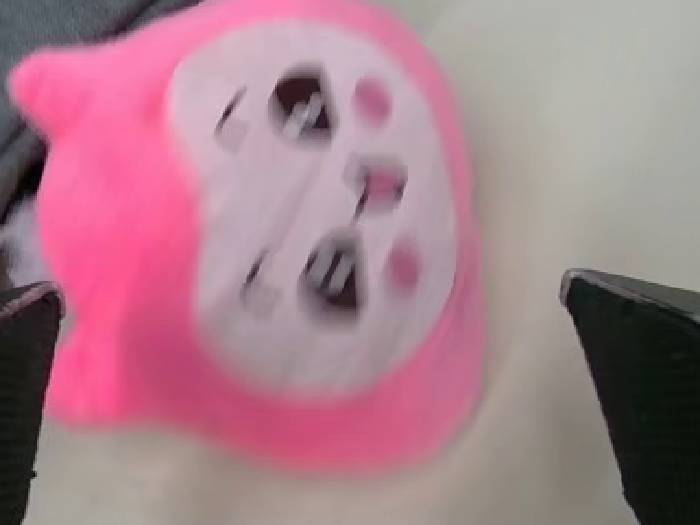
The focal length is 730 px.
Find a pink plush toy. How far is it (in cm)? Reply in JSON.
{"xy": [259, 235], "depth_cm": 11.5}
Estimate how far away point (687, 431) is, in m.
0.076
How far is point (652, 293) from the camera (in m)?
0.089
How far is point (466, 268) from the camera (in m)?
0.132
